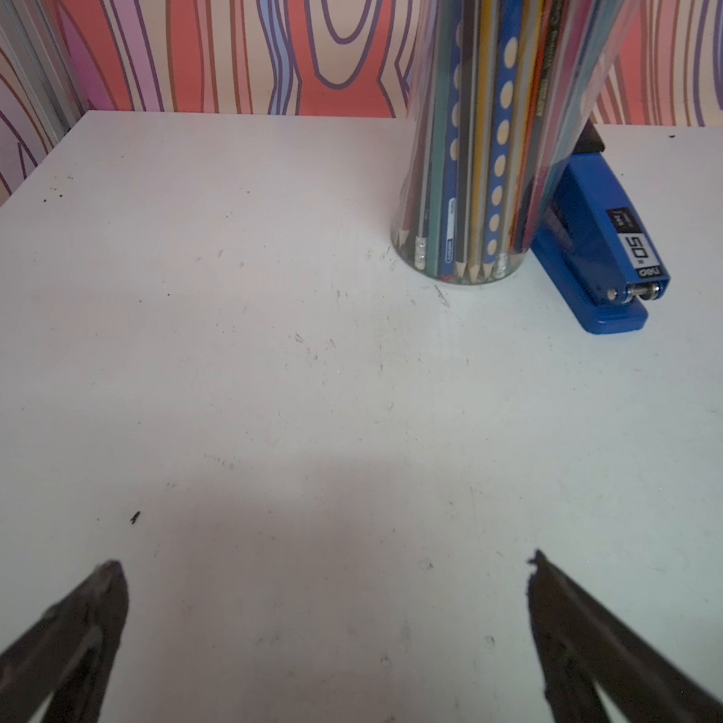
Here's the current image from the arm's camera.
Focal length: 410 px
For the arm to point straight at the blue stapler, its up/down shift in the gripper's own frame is 3.9 cm up.
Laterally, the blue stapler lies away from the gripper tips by 14.3 cm to the right.
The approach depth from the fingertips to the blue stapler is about 14.6 cm.
